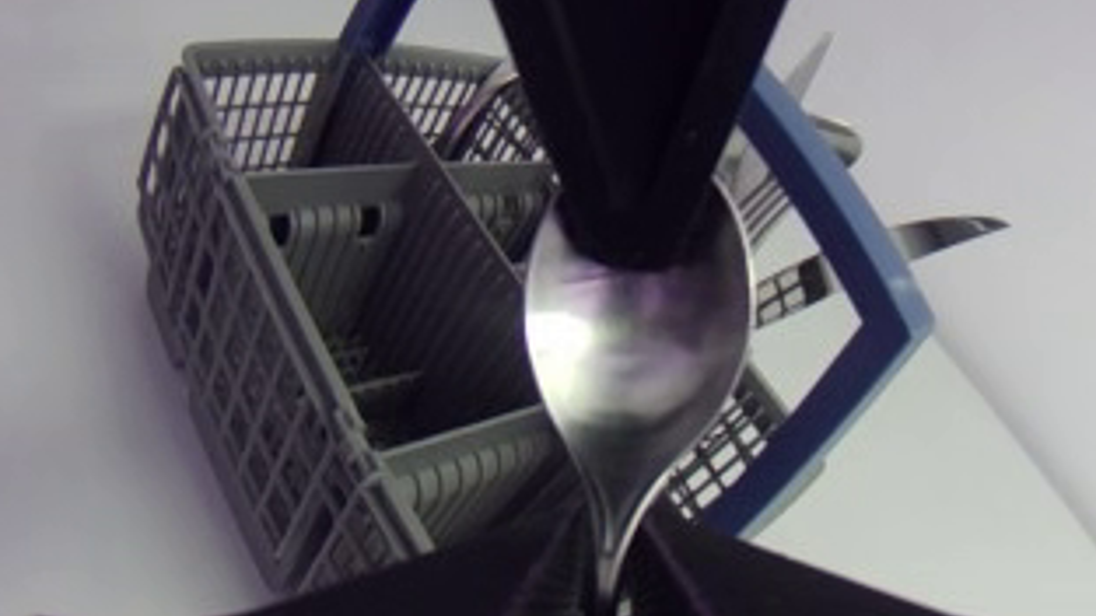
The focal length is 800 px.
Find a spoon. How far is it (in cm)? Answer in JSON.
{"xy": [642, 348], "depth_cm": 10.1}
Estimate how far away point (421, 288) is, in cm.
26.5
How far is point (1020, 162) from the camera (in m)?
0.627
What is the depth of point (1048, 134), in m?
0.605
